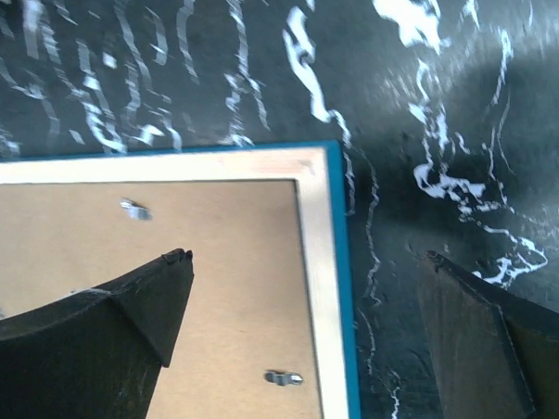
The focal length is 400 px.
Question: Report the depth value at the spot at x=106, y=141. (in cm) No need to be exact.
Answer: 27 centimeters

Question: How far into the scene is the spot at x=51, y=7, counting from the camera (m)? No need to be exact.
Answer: 0.26 meters

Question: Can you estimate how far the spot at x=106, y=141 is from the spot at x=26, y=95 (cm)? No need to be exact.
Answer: 7 centimeters

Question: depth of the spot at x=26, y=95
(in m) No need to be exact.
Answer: 0.29 meters

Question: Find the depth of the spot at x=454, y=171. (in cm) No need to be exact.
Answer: 17 centimeters

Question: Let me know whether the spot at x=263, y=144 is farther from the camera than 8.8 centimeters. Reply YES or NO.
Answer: YES

